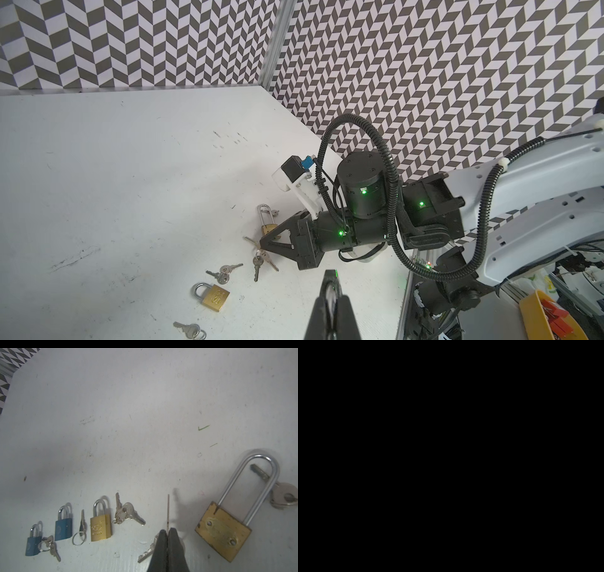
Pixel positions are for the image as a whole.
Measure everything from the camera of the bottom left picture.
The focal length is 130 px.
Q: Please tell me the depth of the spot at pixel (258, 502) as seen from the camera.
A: 0.078 metres.
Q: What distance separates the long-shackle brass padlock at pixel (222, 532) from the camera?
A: 0.080 metres.
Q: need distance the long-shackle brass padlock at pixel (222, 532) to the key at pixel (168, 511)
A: 0.048 metres.
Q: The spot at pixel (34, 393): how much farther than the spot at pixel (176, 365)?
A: 0.254 metres.
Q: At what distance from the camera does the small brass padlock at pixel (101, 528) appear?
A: 0.144 metres.
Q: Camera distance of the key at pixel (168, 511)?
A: 0.114 metres.
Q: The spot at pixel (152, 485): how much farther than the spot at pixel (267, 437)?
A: 0.046 metres.
